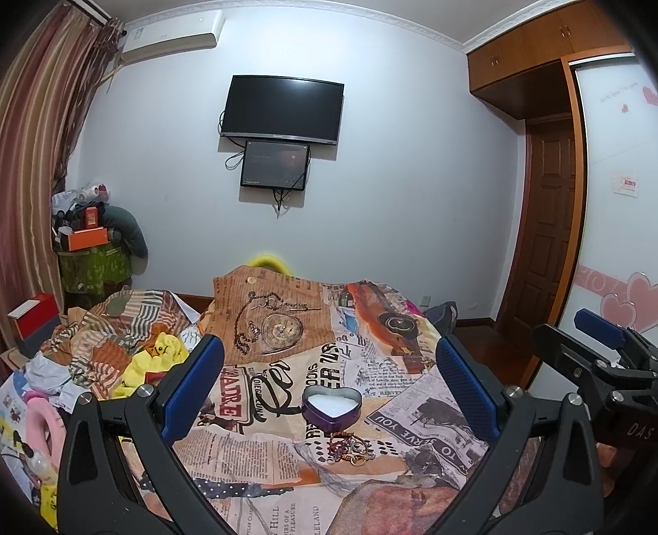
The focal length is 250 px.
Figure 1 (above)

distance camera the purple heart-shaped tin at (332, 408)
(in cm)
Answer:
approximately 37 centimetres
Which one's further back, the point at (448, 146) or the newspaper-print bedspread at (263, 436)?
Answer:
the point at (448, 146)
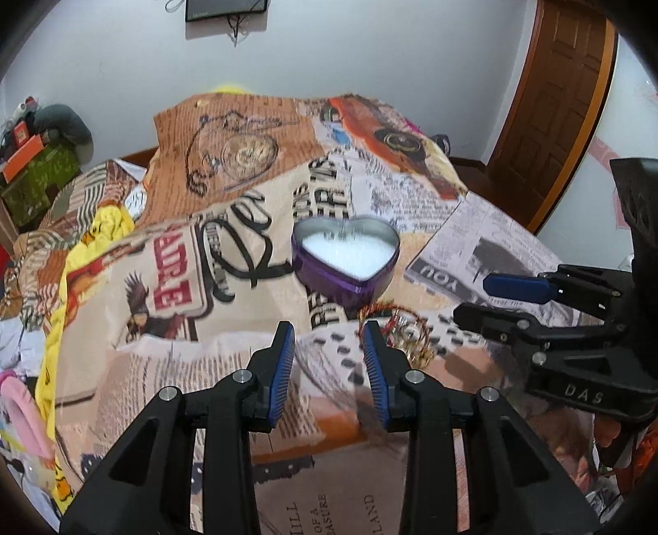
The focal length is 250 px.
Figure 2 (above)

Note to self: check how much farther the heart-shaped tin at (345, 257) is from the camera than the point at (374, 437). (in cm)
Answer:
approximately 10 centimetres
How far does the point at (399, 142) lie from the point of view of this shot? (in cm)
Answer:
approximately 63 centimetres
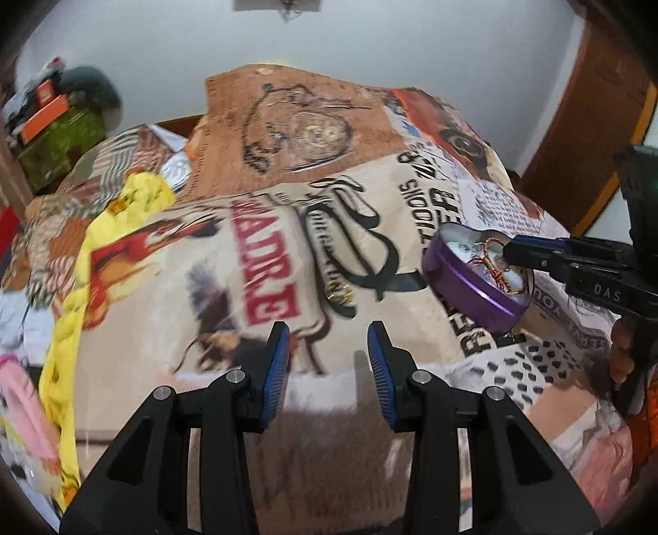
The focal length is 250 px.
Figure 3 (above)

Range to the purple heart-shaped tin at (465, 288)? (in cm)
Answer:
approximately 16 centimetres
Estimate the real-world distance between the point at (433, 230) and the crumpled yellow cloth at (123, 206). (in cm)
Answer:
approximately 44 centimetres
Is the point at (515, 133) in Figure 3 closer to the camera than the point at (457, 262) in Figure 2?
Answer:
nope
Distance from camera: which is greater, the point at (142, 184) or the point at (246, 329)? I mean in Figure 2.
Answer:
the point at (142, 184)
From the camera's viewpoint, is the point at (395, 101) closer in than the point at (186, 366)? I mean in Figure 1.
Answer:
nope
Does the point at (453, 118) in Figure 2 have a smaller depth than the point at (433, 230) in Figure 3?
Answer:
nope
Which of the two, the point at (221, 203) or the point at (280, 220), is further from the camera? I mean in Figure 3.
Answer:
the point at (221, 203)
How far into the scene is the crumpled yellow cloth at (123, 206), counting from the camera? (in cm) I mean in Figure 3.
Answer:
approximately 30 centimetres
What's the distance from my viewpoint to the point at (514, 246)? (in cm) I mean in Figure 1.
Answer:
approximately 183 centimetres
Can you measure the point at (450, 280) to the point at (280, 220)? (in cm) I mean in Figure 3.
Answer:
approximately 14 centimetres
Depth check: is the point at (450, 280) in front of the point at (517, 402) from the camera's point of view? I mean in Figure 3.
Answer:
nope
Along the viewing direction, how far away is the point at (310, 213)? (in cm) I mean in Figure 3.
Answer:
approximately 21 centimetres
